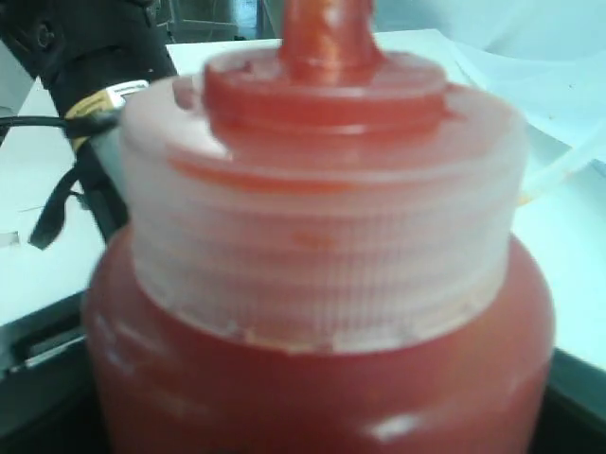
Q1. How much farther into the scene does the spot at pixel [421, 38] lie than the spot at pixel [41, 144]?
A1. The spot at pixel [421, 38] sits 29.8 centimeters further back.

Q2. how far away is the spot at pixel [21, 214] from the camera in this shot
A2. The spot at pixel [21, 214] sits about 49.2 centimeters away.

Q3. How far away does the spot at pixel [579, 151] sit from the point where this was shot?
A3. It's about 54.5 centimeters away.

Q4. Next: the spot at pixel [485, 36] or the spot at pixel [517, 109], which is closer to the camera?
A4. Going with the spot at pixel [517, 109].

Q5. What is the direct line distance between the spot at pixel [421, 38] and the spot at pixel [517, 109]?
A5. 33.5 centimeters or so.

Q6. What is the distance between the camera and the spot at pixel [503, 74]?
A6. The spot at pixel [503, 74] sits about 69.0 centimeters away.

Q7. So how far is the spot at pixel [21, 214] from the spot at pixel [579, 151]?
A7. About 62.1 centimeters, straight-line.

